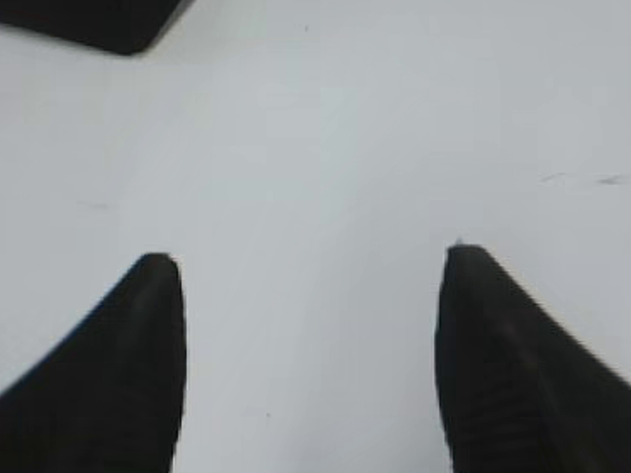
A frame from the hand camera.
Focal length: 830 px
Find the depth of point (272,392).
Options: 34.2 centimetres | 60.9 centimetres | 19.2 centimetres | 108.6 centimetres
-> 34.2 centimetres
Find the depth of point (326,370).
Options: 12.6 centimetres | 17.7 centimetres | 24.7 centimetres | 34.7 centimetres
-> 34.7 centimetres
Find the depth of point (557,428).
Options: 7.8 centimetres | 4.7 centimetres | 2.9 centimetres | 1.7 centimetres
-> 7.8 centimetres
Find the depth of point (253,431).
Options: 17.8 centimetres | 118.7 centimetres | 33.5 centimetres | 63.0 centimetres
-> 33.5 centimetres
Find the depth of point (626,143).
Options: 11.4 centimetres | 75.6 centimetres | 40.2 centimetres | 21.4 centimetres
-> 40.2 centimetres
Find the depth of point (236,178).
Options: 80.1 centimetres | 38.8 centimetres | 55.7 centimetres | 115.1 centimetres
-> 38.8 centimetres
Less than 20 centimetres from the camera: is that where point (290,341) is?
Options: No | Yes
-> No
how far is point (272,392) from point (236,178) in real life
Options: 6.4 centimetres | 2.5 centimetres | 10.2 centimetres | 4.0 centimetres
-> 10.2 centimetres
